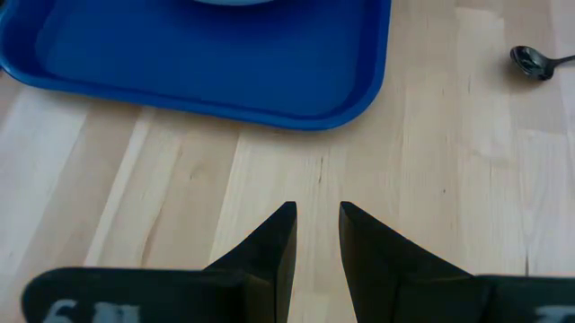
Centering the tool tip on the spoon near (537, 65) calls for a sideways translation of 21.5cm right.
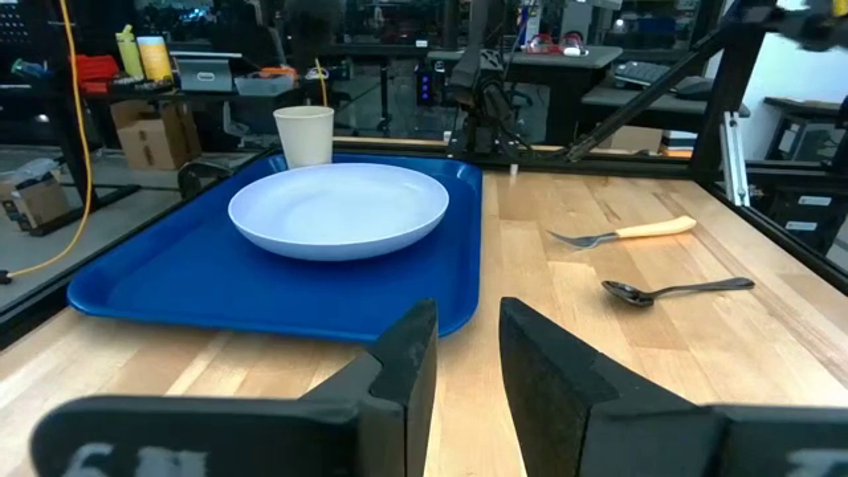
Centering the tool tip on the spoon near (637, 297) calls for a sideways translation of 17.7cm right.
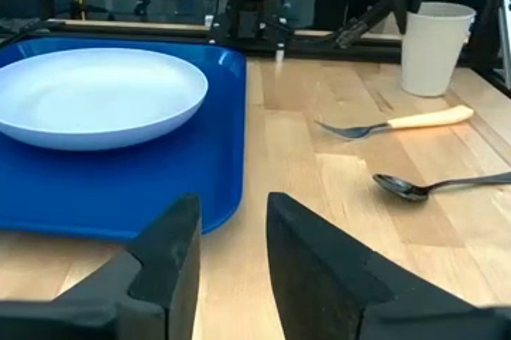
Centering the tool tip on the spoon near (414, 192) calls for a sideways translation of 17.7cm right.
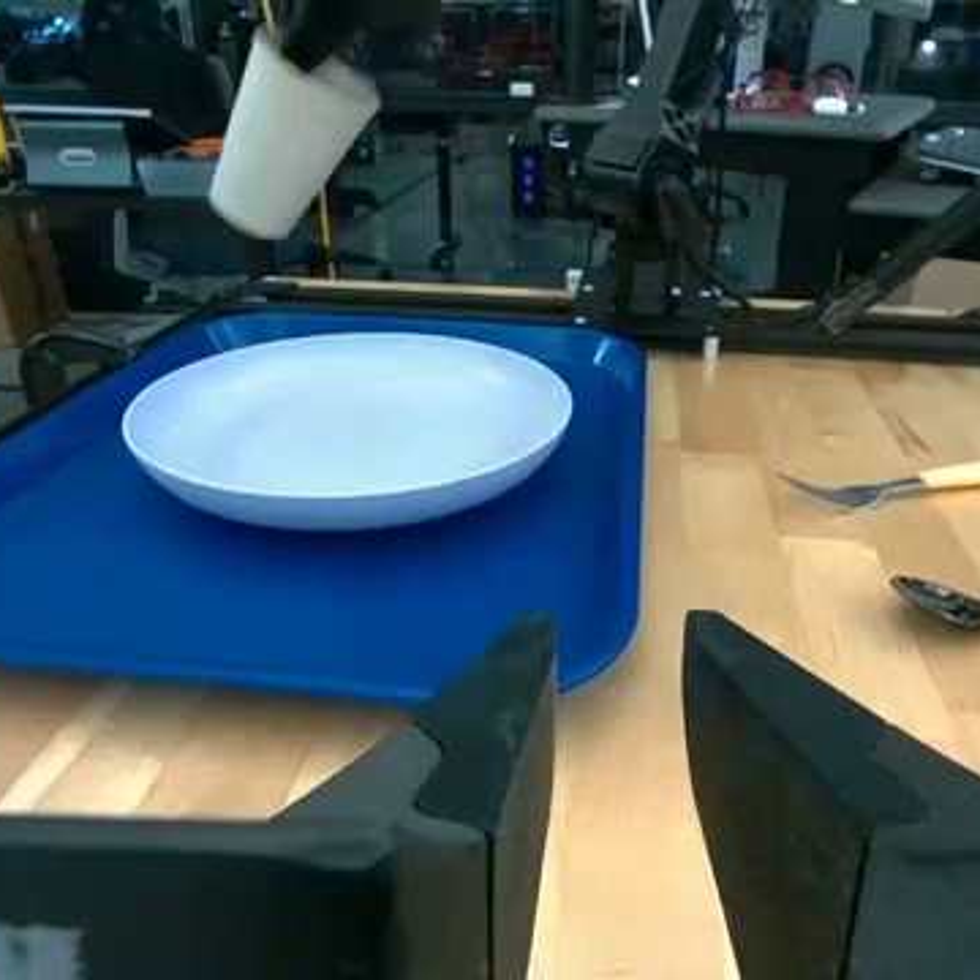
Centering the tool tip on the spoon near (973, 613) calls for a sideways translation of 17.9cm right.
